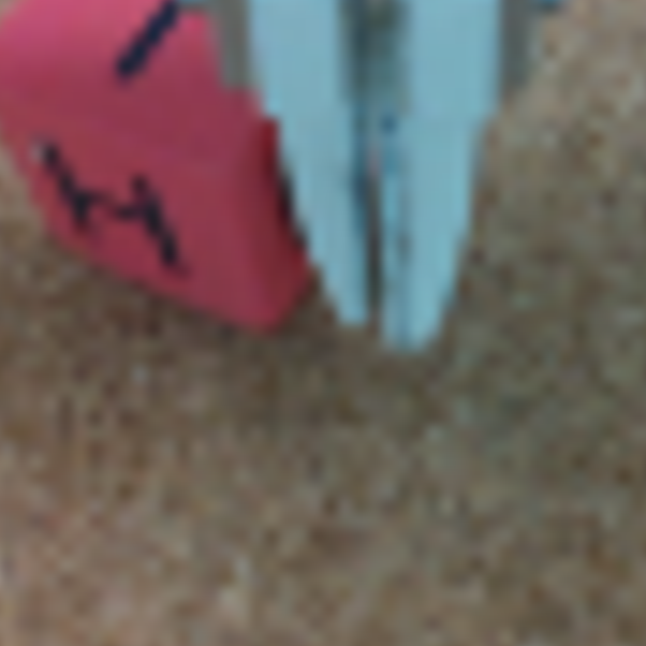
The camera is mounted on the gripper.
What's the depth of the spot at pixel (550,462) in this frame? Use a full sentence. The estimated depth of the spot at pixel (550,462) from the camera is 7 inches.
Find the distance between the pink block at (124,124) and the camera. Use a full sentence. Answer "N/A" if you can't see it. Relative to the camera, the pink block at (124,124) sits at a depth of 6 inches.
